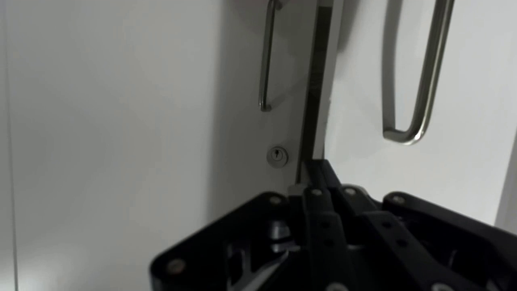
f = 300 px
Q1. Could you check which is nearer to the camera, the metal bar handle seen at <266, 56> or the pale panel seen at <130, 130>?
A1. That would be the metal bar handle.

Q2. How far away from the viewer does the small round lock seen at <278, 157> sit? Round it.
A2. 32 cm or so.

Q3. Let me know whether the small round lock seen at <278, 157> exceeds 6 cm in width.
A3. Nope

